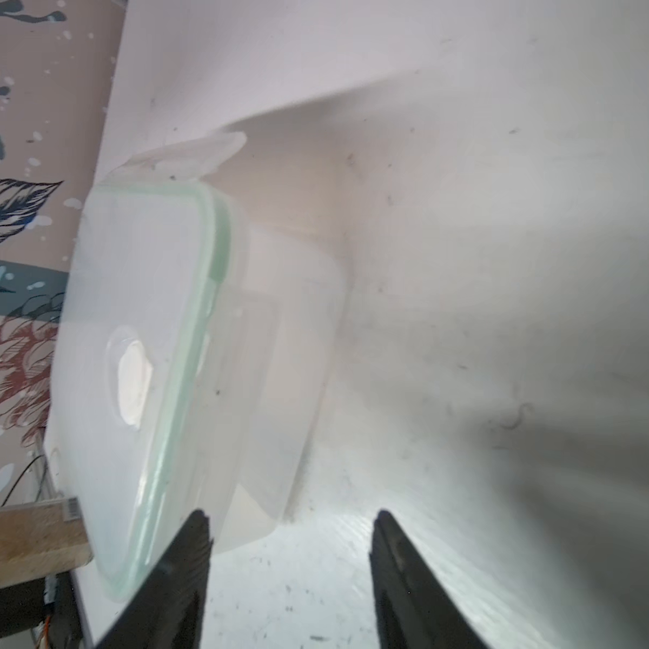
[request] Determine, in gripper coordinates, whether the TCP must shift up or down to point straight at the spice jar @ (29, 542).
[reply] down
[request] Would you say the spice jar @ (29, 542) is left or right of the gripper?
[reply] left
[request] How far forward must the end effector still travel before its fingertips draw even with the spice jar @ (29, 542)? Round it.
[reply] 14 cm
